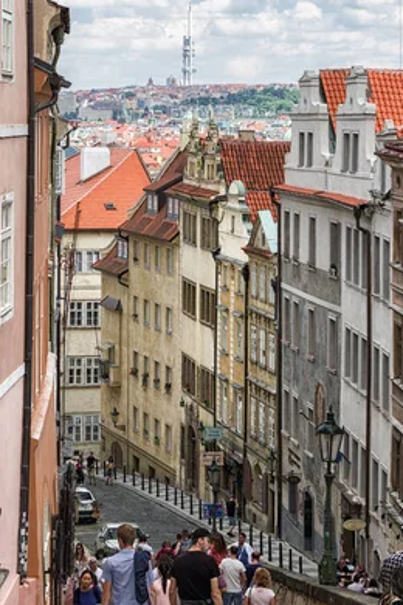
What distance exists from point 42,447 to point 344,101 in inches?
980

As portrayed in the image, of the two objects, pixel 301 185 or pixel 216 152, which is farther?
pixel 216 152

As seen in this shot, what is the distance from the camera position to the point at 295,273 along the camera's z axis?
57.5 meters

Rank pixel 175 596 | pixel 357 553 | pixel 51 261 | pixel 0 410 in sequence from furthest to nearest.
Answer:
1. pixel 357 553
2. pixel 51 261
3. pixel 0 410
4. pixel 175 596

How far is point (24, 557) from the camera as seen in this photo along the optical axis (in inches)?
947

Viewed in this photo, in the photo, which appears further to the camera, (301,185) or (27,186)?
(301,185)

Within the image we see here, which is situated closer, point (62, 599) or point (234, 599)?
point (234, 599)

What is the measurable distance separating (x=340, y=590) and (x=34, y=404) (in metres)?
8.27

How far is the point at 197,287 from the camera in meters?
77.7

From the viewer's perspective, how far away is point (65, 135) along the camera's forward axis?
136ft

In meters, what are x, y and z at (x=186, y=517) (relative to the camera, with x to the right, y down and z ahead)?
(-0.54, 7.90, 68.59)

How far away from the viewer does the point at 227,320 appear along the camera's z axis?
71261 mm

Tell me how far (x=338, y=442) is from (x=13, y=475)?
6.02 metres

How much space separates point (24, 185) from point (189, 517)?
1776 inches

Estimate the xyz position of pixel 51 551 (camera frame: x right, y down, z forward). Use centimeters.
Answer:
(-243, 404, 3026)

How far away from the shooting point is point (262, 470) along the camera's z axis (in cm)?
6364

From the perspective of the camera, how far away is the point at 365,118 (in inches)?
1885

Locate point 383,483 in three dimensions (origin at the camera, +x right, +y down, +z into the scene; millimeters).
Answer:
(4303, 4264, 44008)

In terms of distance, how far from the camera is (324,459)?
2739 cm

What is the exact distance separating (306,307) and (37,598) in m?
31.6

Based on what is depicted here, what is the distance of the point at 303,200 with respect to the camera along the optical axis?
55.2 m

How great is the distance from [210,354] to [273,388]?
13140 mm

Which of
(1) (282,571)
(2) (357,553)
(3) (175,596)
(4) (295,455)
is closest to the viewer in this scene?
(3) (175,596)
